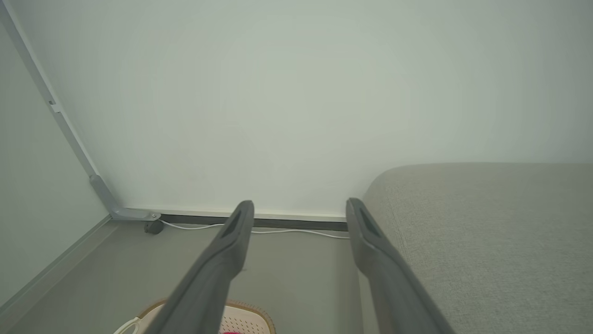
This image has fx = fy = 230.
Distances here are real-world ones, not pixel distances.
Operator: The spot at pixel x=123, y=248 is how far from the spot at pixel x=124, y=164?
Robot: Close to 12.4 inches.
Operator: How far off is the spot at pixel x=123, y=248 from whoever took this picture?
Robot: Its depth is about 33.4 inches.
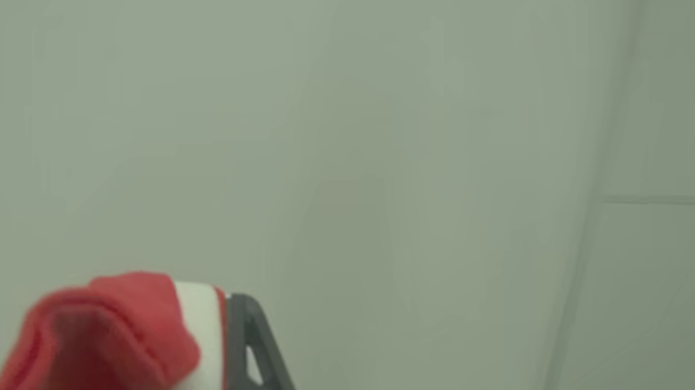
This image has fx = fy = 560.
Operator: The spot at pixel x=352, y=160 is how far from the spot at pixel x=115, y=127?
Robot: Close to 12.3 inches.
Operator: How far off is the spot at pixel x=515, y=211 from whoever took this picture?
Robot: Its depth is about 38.8 inches.
